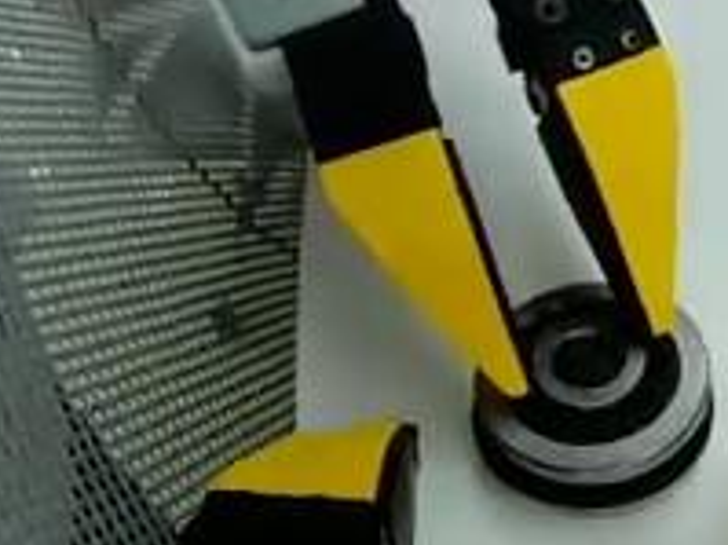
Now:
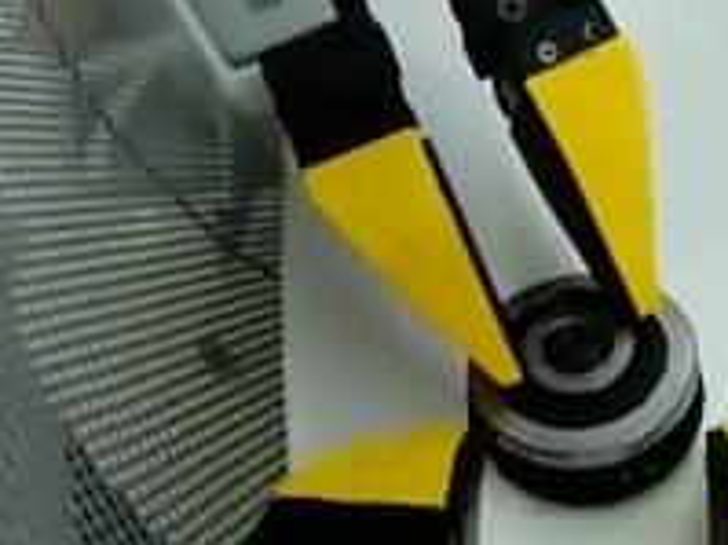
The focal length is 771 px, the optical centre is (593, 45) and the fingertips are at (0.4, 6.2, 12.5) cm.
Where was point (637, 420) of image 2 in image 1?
[645, 439]
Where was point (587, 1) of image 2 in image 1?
[628, 6]
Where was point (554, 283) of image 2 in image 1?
[571, 290]
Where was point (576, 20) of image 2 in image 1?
[615, 25]
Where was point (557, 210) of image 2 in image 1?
[580, 217]
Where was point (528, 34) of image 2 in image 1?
[565, 38]
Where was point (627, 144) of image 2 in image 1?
[656, 160]
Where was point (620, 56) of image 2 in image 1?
[657, 67]
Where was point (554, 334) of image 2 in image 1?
[565, 345]
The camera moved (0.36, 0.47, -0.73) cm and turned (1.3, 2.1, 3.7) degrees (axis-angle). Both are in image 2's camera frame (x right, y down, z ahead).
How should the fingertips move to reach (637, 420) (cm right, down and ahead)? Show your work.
Match in image 1: (645, 439)
Lens distortion: too large to triangulate
Estimated depth ≈ 11.9 cm
Right of the camera ≈ 0.8 cm
Down from the camera ≈ 6.3 cm
From the fingertips = (right, down, depth) - fingertips = (0.8, 6.3, 11.9) - (0.4, 6.2, 12.5) = (0.4, 0.1, -0.6) cm
If I closed now, would that point be between the fingertips? yes
